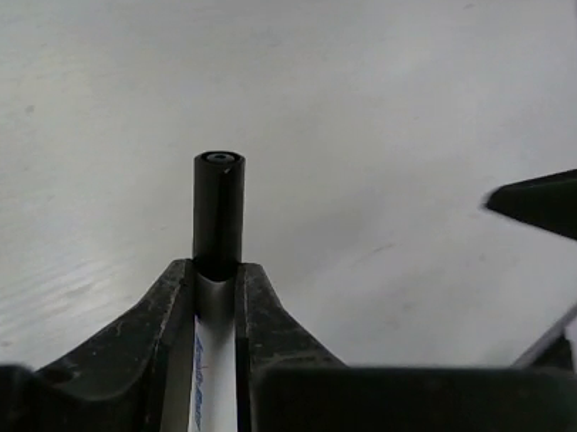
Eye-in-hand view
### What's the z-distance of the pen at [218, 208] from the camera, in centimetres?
I'd estimate 12.9 cm.

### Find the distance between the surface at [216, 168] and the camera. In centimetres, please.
12.5 cm.

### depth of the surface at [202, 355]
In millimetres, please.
It's about 145 mm away.

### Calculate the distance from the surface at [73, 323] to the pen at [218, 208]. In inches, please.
About 5.9 in apart.

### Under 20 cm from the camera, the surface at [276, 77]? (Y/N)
N

